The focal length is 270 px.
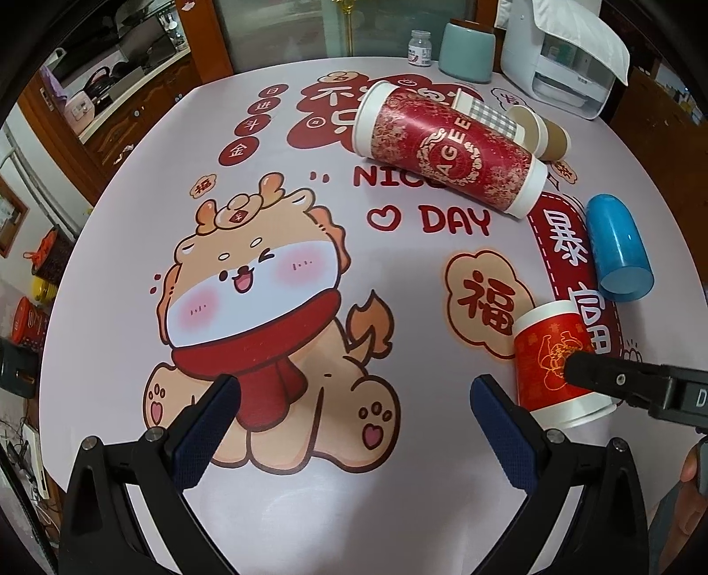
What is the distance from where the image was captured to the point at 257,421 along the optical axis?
167 millimetres

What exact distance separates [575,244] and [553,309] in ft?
0.482

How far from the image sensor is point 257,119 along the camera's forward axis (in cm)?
32.4

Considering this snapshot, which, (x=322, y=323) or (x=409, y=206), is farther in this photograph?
(x=409, y=206)

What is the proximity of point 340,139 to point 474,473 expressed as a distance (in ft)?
1.155

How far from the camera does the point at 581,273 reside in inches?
7.84

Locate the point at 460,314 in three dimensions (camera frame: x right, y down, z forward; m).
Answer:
(0.080, 0.011, 0.191)

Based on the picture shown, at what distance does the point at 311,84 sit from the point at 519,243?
17.02 inches

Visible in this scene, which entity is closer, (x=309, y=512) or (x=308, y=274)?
(x=309, y=512)

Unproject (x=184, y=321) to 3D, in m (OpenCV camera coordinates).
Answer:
(-0.143, 0.018, 0.199)

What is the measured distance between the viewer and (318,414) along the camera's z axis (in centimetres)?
16.8

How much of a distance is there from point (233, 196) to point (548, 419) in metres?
0.331

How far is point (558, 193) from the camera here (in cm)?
24.2

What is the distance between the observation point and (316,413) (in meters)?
0.169

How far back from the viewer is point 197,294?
0.685 ft

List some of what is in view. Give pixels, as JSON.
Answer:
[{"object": "white appliance", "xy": [562, 58]}, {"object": "teal canister", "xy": [467, 52]}]

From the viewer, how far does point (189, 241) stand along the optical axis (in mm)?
234

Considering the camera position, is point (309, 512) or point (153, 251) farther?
point (153, 251)
